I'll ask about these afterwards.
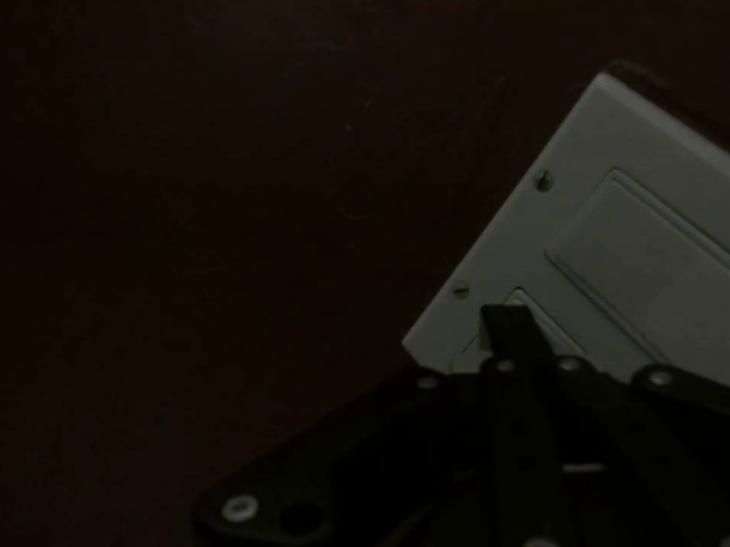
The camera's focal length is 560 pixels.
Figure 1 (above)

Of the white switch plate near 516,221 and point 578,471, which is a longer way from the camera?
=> the white switch plate near 516,221
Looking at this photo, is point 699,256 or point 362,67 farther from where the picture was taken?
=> point 362,67
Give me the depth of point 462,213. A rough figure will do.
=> 0.20 meters
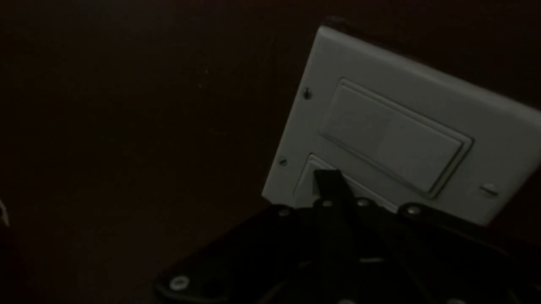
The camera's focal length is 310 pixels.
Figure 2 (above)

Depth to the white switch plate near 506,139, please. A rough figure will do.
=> 0.12 meters
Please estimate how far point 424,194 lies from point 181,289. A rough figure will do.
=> 0.12 meters
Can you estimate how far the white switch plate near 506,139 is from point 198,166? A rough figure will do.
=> 0.21 meters
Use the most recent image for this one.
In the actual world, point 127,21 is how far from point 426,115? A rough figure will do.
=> 0.24 meters
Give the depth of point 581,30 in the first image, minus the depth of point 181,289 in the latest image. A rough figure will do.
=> 0.08 meters
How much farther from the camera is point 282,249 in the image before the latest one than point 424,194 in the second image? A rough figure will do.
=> 0.12 meters
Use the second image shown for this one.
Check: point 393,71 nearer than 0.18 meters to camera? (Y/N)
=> Y
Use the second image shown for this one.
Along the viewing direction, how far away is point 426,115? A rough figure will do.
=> 0.14 meters
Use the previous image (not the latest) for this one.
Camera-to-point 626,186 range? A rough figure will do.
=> 0.15 meters
